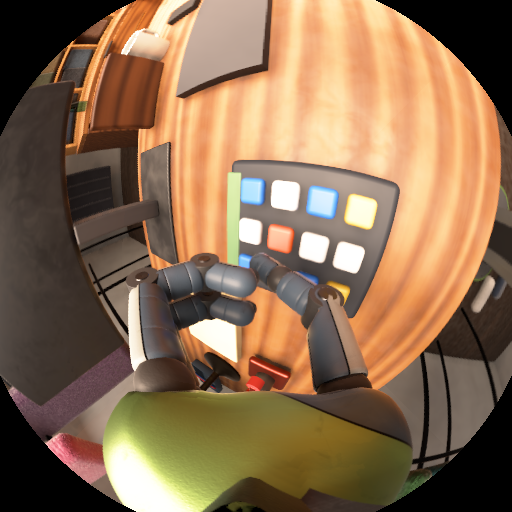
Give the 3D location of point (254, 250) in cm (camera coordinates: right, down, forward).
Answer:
(-0.2, -0.7, 20.3)

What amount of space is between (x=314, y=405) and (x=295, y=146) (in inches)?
7.87

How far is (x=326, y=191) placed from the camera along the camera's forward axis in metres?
0.130

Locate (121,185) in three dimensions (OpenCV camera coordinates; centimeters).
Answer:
(-221.2, -115.9, 201.6)

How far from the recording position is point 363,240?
5.37 inches

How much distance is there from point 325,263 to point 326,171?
0.091 meters

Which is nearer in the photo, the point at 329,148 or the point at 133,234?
the point at 329,148

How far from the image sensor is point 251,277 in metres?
0.080

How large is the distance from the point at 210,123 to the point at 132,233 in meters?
2.896

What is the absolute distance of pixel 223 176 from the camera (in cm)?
21.2

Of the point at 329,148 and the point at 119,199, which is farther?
the point at 119,199

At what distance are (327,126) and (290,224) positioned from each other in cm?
11.5

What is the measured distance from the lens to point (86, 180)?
1.309m

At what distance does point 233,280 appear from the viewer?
0.078 metres

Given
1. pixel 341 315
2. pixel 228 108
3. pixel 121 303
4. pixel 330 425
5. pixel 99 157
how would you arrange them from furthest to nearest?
pixel 99 157, pixel 121 303, pixel 228 108, pixel 341 315, pixel 330 425

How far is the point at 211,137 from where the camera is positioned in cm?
19.5

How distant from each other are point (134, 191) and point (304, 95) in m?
2.524

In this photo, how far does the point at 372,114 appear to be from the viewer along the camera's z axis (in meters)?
0.098

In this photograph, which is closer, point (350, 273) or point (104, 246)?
point (350, 273)

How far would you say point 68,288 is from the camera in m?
0.159

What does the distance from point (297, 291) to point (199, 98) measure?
0.298m

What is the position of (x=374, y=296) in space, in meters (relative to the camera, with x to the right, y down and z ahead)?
(0.145, 0.050, 0.170)

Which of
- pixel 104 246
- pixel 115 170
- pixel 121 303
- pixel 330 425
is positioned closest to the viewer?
pixel 330 425
